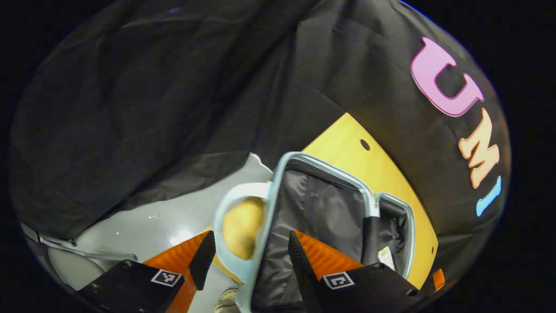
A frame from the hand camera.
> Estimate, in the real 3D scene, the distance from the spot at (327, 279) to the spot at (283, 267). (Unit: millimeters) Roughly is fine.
162 millimeters
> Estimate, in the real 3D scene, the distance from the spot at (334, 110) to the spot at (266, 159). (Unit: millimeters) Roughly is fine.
663 millimeters
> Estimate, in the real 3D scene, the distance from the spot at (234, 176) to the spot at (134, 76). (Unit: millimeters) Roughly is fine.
1026 millimeters
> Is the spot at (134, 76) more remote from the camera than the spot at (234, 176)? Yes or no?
no
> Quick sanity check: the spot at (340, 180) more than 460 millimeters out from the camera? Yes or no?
no
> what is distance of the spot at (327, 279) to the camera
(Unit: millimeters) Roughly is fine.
62 millimeters
